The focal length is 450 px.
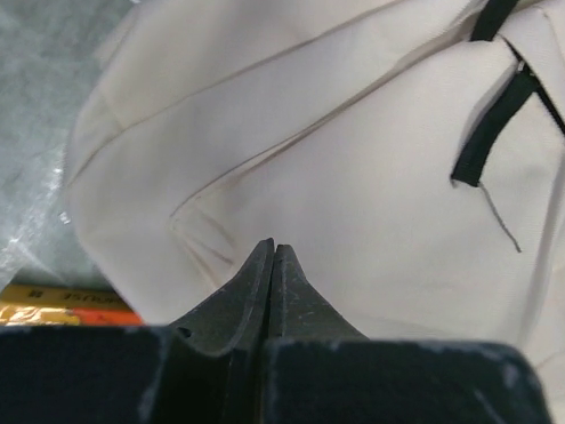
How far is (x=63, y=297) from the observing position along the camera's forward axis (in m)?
0.21

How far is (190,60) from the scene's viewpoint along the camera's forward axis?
174 millimetres

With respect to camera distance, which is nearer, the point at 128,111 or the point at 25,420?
the point at 25,420

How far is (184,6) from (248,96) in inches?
1.63

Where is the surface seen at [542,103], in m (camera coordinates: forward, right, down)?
(0.172, 0.103, -0.043)

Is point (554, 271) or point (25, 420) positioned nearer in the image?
point (25, 420)

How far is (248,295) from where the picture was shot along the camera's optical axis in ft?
0.32

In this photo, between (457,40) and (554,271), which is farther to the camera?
(554,271)

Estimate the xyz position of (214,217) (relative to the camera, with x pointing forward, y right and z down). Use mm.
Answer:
(188, -29, 2)

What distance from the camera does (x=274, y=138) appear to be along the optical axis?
0.18 m

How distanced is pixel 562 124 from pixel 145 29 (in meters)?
0.17

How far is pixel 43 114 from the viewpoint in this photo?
0.20 meters

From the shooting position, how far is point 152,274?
187 millimetres

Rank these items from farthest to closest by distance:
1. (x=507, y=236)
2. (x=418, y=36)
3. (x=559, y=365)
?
(x=559, y=365), (x=507, y=236), (x=418, y=36)

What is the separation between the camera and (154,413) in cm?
3.4

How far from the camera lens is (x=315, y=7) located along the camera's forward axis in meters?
0.17

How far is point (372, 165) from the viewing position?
180 mm

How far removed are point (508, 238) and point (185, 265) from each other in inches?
5.51

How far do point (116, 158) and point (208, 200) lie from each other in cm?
3.9

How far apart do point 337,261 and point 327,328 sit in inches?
4.42

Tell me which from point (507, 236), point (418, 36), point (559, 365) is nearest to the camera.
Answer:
point (418, 36)

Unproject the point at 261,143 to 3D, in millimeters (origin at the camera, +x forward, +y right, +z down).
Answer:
(182, -8, -28)

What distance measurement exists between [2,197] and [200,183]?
0.09 meters
